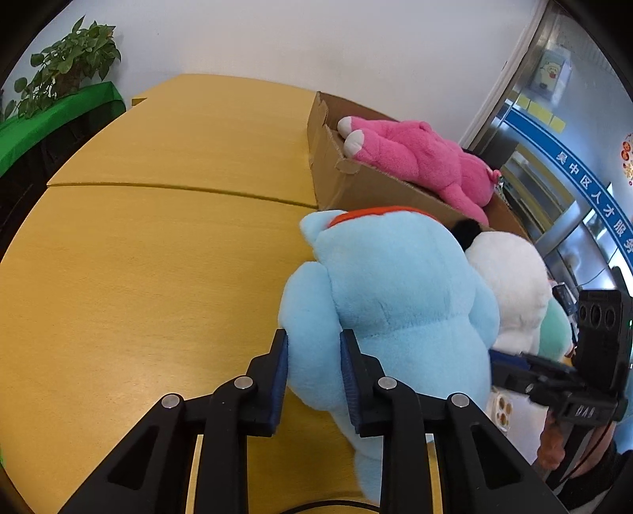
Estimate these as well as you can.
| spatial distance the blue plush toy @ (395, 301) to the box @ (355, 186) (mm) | 129 |
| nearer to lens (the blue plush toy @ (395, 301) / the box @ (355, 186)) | blue plush toy |
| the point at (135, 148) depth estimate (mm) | 254 |
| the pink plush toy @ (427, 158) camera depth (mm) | 360 |
